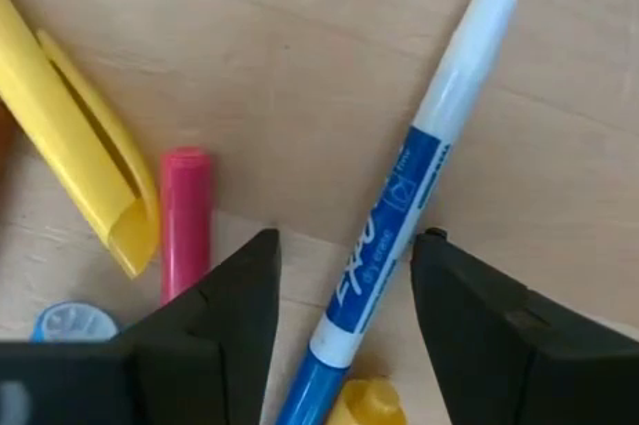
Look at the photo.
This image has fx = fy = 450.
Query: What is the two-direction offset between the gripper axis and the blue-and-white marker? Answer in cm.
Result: right: 0.9cm; up: 1.0cm
